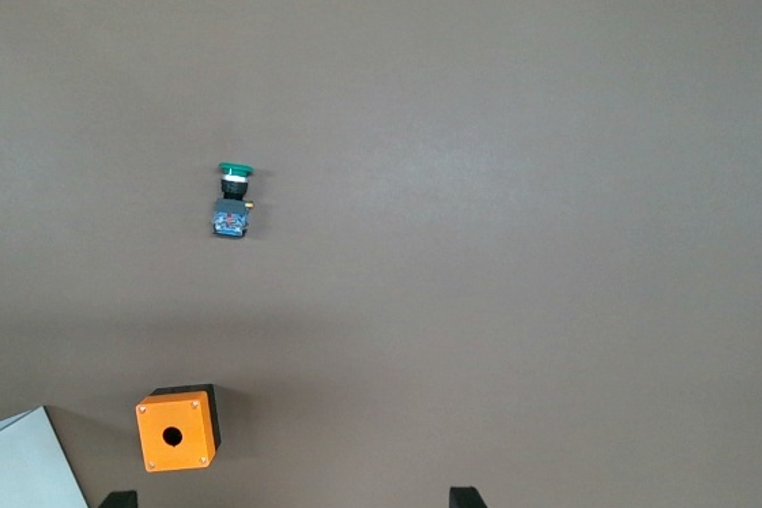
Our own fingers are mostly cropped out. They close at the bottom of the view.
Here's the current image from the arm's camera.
Prompt: what sideways move puts the gripper in line with the orange box at pixel x=180, y=433?
[1] right 15.0 centimeters [2] left 15.0 centimeters
Response: [2]

Prompt: What advance is still needed to bring the fingertips level with the orange box at pixel x=180, y=433?
[1] 76.4 centimeters [2] 40.4 centimeters
Response: [2]

